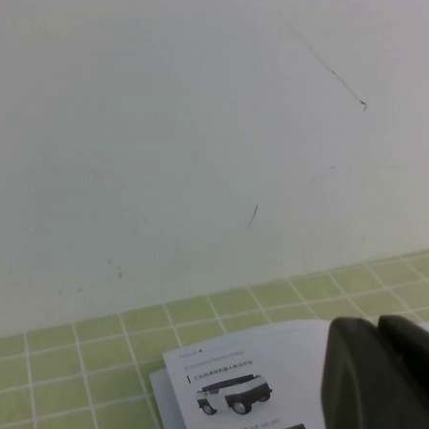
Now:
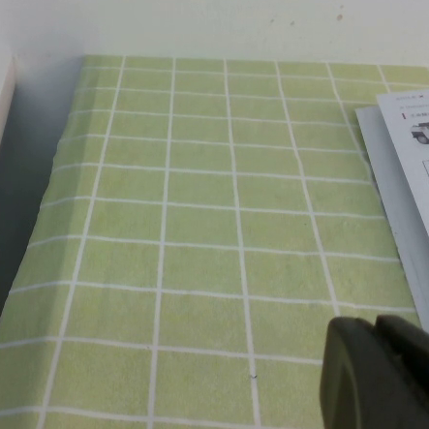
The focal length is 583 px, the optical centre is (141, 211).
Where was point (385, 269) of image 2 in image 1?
out of view
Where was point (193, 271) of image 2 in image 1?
out of view
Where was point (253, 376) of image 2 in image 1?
out of view
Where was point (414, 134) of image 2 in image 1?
[200, 402]
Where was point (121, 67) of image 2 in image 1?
out of view
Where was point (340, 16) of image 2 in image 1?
[119, 276]
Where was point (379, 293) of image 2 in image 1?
out of view
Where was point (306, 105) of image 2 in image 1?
[106, 376]
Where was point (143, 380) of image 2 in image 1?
out of view
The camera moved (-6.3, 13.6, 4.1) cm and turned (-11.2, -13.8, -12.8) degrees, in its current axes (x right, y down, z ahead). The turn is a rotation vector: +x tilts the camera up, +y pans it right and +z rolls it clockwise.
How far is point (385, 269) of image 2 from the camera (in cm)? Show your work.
In image 1: out of view, so can't triangulate
Depth by eye ≈ 33.8 cm
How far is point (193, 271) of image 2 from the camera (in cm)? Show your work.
In image 1: out of view, so can't triangulate
Depth by eye ≈ 32.8 cm
